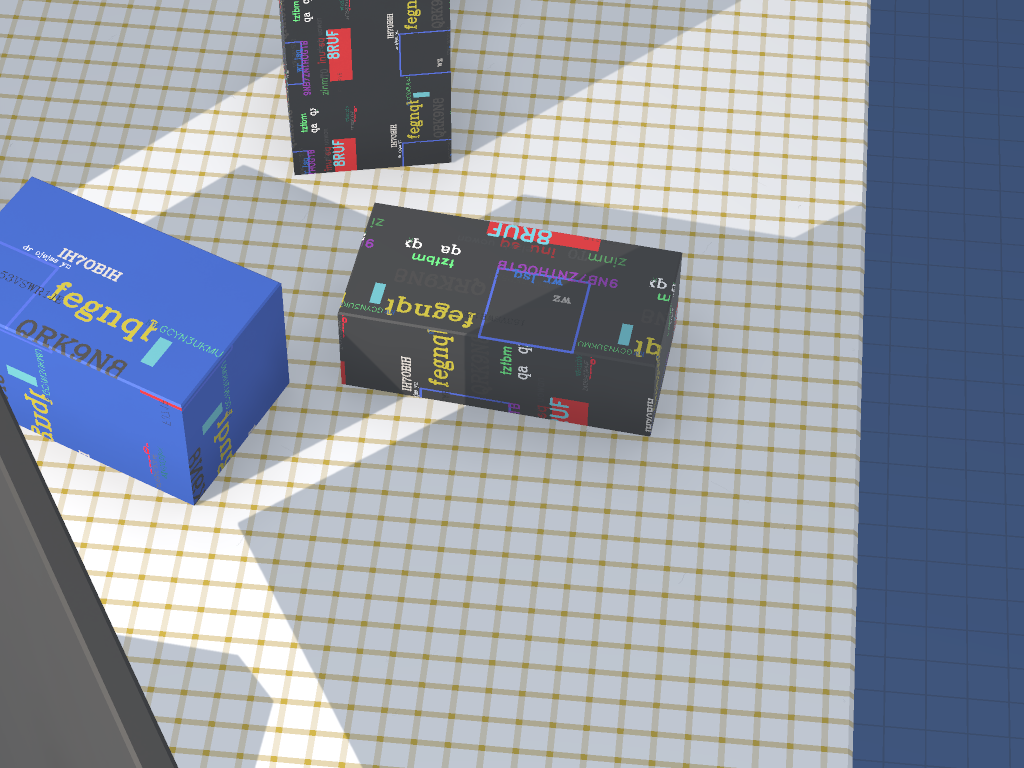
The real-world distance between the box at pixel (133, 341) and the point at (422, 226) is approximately 5.5in.
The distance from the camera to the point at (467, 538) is 45.1in.
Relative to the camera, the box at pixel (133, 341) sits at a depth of 44.3in.
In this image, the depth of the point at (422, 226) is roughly 46.9in.
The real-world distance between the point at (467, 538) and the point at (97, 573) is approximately 5.9in.
